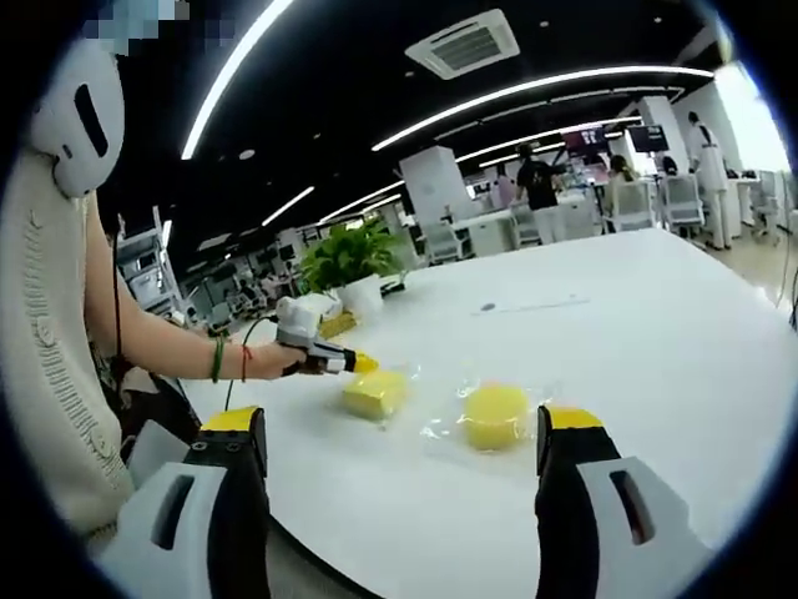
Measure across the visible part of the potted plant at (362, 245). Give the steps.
True size ≈ 29.1 cm
Opposite edges: (337, 291), (377, 218)
Apparent size = sqrt((377 - 337)^2 + (291 - 218)^2) = 83 px
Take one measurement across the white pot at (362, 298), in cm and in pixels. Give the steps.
True size ≈ 12.8 cm
Opposite edges: (344, 307), (379, 292)
Apparent size = sqrt((379 - 344)^2 + (307 - 292)^2) = 38 px
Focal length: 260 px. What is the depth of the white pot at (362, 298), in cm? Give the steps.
Distance from the camera = focal length * true size / apparent size = 260 * 12.8 / 38 = 87.6 cm
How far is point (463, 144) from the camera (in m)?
5.21
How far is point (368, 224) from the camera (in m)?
0.88
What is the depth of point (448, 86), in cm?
281.6
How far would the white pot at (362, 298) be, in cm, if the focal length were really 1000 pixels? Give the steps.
Distance from the camera = focal length * true size / apparent size = 1000 * 12.8 / 38 = 336.8 cm
